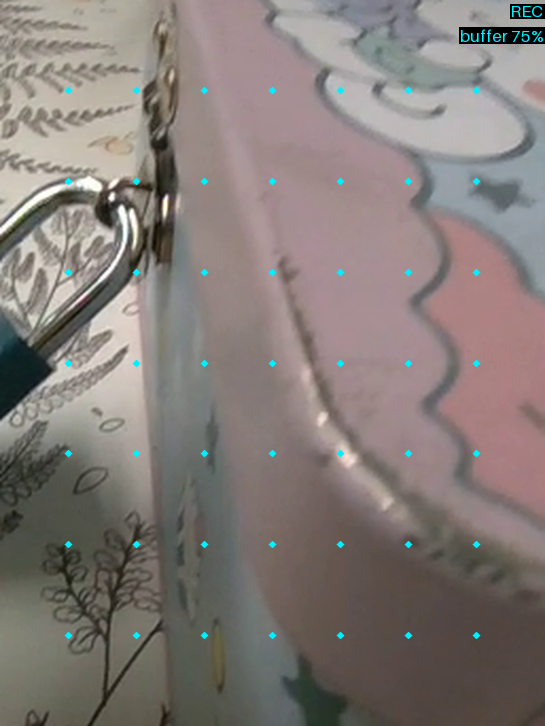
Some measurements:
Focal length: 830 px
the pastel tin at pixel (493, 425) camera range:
1.8 inches
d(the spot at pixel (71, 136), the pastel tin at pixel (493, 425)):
7.9 inches
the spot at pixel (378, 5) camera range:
4.1 inches
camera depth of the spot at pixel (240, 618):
2.4 inches
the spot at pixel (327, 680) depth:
1.9 inches
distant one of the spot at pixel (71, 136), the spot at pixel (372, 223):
the spot at pixel (71, 136)
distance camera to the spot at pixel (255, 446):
2.1 inches
